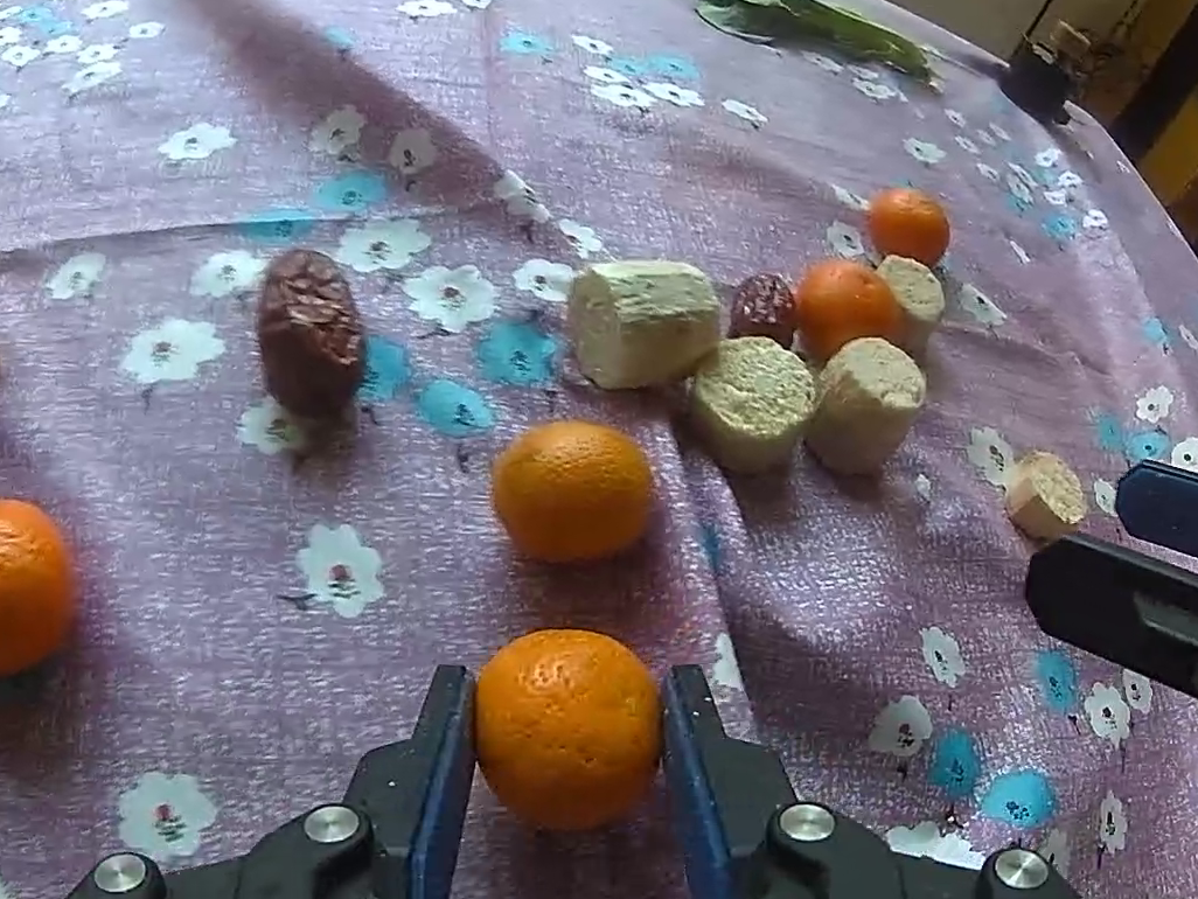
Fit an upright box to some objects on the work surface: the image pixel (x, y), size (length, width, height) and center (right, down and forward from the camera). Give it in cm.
- brown dried date: [310, 328]; [3.8, 2.4, 2.4]; [-6.8, -2.8, 16.1] cm
- beige cylindrical chunk: [634, 323]; [3.4, 2.5, 3.2]; [0.9, -2.6, 17.8] cm
- beige cylindrical chunk: [752, 399]; [3.1, 3.0, 2.3]; [3.6, -1.1, 18.2] cm

